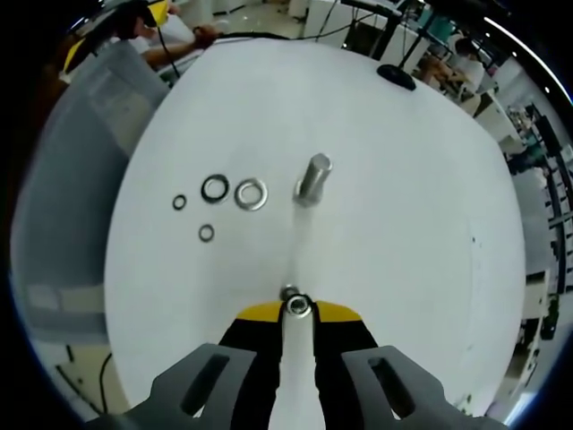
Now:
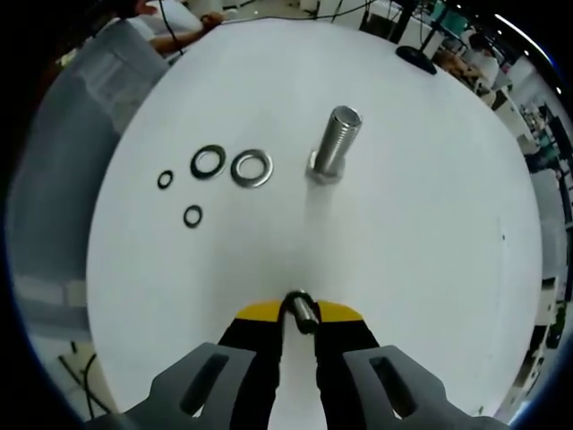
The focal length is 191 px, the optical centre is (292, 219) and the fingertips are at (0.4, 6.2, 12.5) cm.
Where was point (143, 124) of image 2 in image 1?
[150, 149]
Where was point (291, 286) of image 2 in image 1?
[289, 288]
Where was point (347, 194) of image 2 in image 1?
[331, 210]
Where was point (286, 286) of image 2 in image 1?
[284, 288]
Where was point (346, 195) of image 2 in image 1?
[331, 211]
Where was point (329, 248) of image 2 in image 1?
[313, 257]
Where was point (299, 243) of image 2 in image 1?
[290, 253]
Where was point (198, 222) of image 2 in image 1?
[211, 238]
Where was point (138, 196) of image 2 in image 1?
[154, 216]
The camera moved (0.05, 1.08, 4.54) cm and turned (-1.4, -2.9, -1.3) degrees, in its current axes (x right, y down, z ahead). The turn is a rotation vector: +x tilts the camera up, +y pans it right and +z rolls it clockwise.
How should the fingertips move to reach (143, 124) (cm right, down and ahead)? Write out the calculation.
Match in image 1: (150, 149)
Lens distortion: too large to triangulate
Estimated depth ≈ 16.0 cm
Right of the camera ≈ -18.5 cm
Down from the camera ≈ -11.7 cm
Offset = (right, down, depth) - fingertips = (-18.5, -11.7, 16.0) - (0.4, 6.2, 12.5) = (-18.9, -17.9, 3.5) cm
Between the fingers? no
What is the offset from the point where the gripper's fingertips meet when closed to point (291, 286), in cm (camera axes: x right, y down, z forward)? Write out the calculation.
Match in image 1: (289, 288)
Lens distortion: small
With the camera's turn undone = (289, 288) rotated by (1.4, 2.9, 1.3) degrees = (297, 283)
Disparity in x = 297 - 291 = 6 px, too small to triangulate
Estimated depth ≈ 13.1 cm
Right of the camera ≈ -0.1 cm
Down from the camera ≈ 4.8 cm
Offset = (right, down, depth) - fingertips = (-0.1, 4.8, 13.1) - (0.4, 6.2, 12.5) = (-0.5, -1.4, 0.6) cm
Between the fingers? maybe
